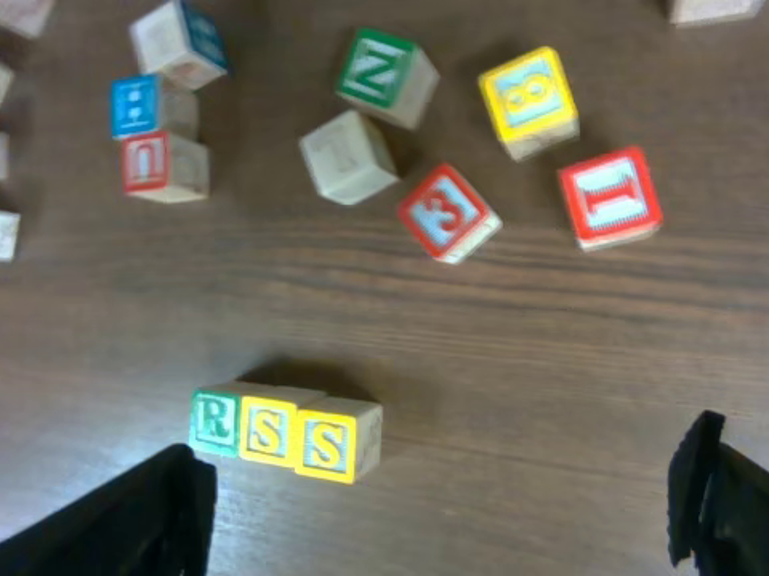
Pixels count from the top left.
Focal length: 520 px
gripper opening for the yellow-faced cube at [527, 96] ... 1.2 inches
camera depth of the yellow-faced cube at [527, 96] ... 8.1 inches
